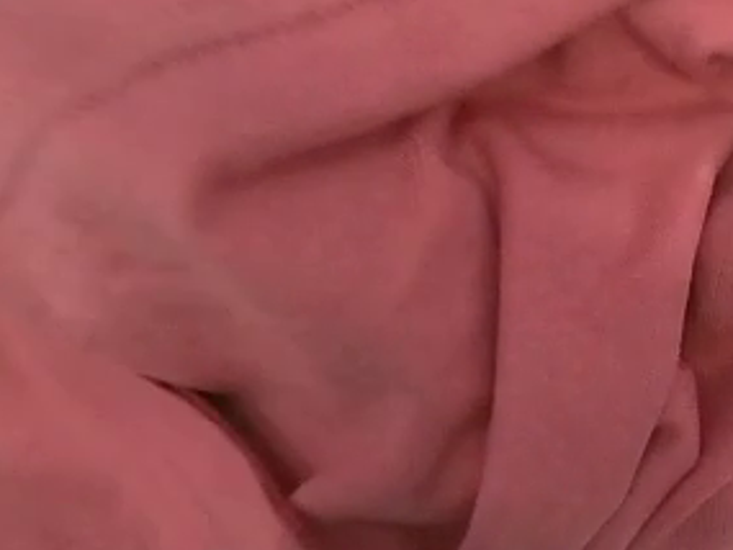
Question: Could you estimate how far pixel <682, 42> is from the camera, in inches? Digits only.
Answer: 6

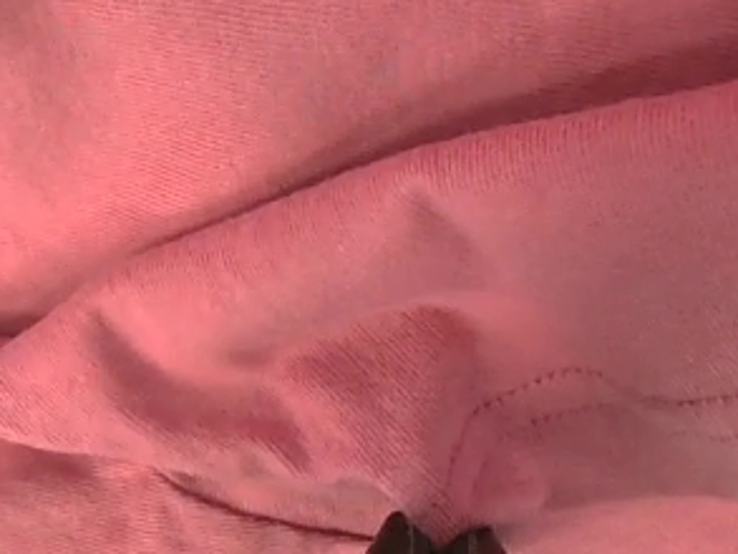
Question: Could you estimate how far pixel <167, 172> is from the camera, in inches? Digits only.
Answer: 5

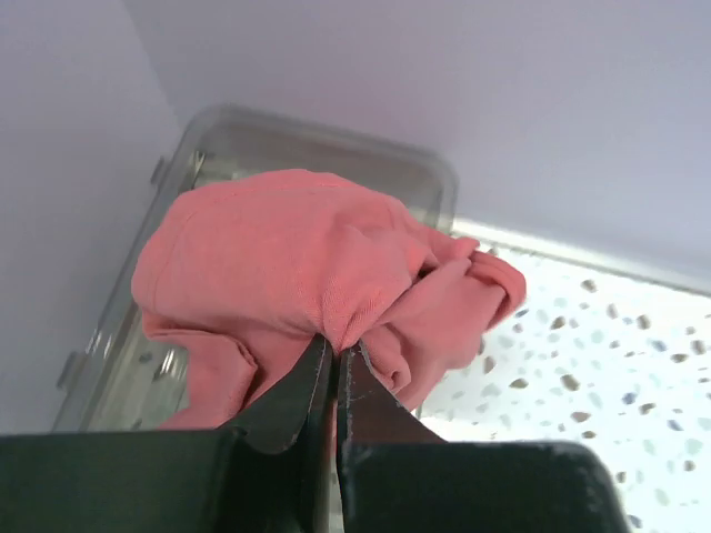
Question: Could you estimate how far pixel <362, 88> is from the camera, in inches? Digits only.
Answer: 16

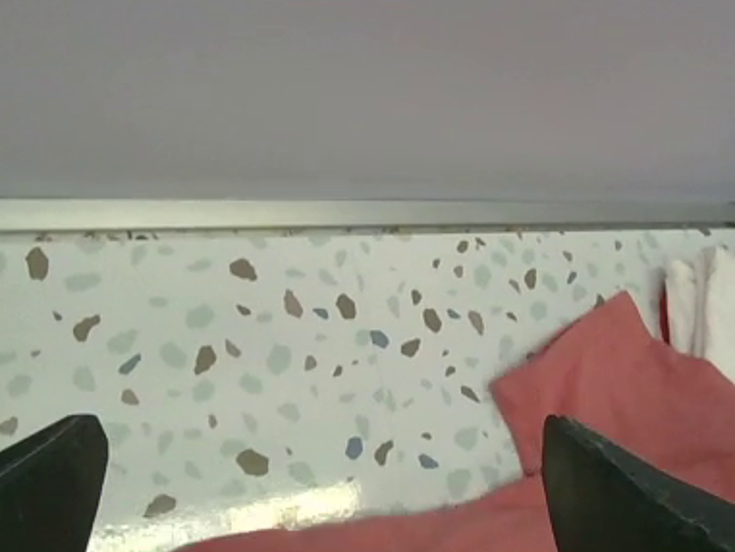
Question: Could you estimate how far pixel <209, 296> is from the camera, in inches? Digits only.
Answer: 19

